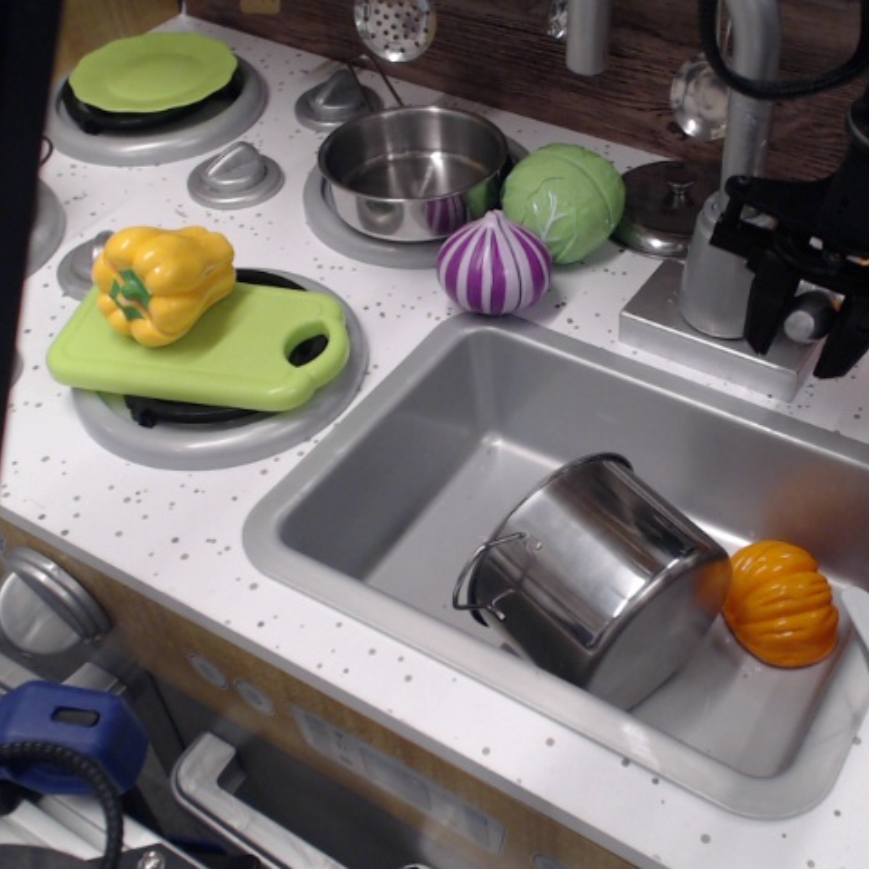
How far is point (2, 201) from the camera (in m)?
0.126
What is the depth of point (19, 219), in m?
0.129
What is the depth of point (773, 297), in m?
0.433
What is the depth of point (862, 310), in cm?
42.3
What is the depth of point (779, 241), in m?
0.425
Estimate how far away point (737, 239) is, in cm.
43.1
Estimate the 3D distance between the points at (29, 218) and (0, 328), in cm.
1.5
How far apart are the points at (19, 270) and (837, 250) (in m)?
0.326
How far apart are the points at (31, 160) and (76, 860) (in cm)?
18.9
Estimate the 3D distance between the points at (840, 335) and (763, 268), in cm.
5.3
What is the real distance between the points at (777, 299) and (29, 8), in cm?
34.6
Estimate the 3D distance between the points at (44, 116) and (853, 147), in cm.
30.3
